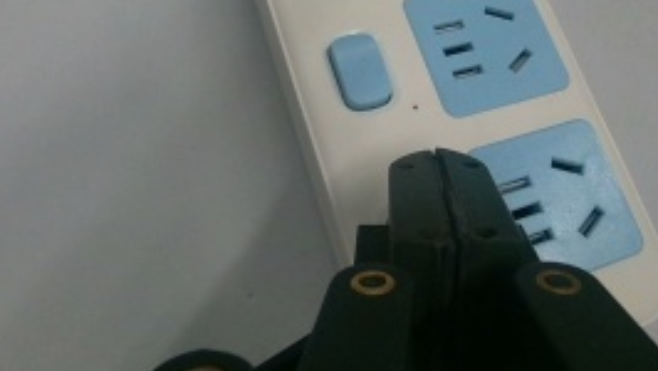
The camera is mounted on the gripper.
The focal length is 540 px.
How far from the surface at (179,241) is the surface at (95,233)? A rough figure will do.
approx. 21 mm
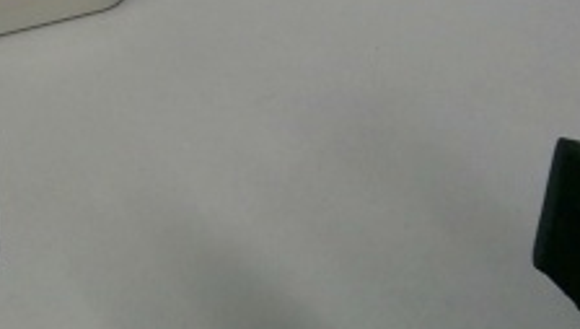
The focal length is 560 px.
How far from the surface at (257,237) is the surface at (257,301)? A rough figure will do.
approx. 21 mm
